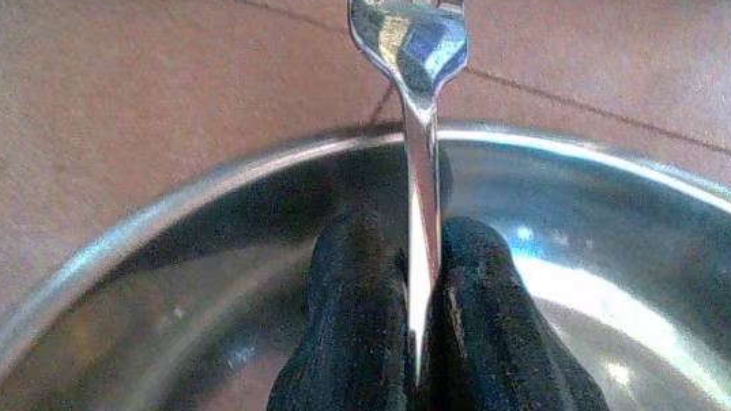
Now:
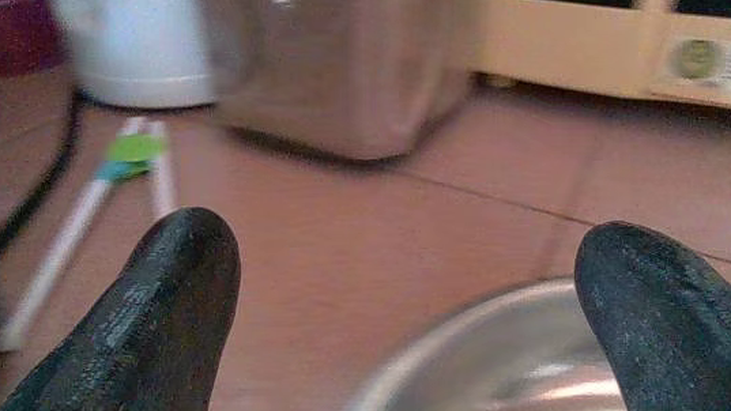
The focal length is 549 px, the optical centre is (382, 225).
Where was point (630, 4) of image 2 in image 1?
out of view
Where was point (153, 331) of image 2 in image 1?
on the gripper
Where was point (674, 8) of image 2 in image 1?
out of view
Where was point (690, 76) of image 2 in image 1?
out of view
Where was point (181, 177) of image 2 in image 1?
out of view
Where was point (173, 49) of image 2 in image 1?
out of view
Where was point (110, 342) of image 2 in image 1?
on the gripper
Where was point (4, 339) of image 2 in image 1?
out of view
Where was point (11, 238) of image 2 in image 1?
out of view
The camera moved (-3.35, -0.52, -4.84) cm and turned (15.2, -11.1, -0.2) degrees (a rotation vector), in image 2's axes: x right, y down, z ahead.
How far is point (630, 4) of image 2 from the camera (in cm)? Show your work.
Match in image 1: out of view, so can't triangulate
Estimated depth ≈ 26.4 cm
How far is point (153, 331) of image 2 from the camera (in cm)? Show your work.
Match in image 1: it moves with the camera, so can't triangulate
Estimated depth ≈ 6.7 cm
